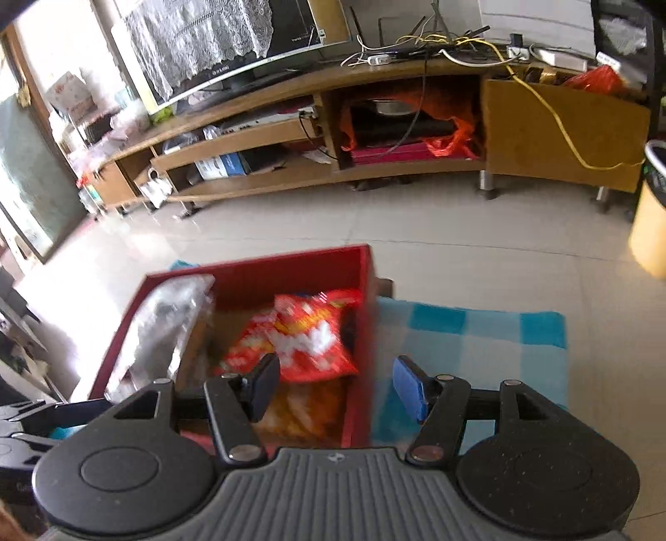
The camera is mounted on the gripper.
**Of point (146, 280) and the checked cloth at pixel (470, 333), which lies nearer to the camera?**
checked cloth at pixel (470, 333)

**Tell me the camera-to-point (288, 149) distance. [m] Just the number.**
0.968

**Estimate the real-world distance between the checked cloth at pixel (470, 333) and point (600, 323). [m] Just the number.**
0.453

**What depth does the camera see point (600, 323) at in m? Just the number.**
0.454

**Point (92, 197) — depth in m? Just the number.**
1.648

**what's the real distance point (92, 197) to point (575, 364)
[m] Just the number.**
2.617

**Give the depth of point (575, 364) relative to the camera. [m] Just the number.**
0.429

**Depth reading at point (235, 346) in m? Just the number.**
0.251

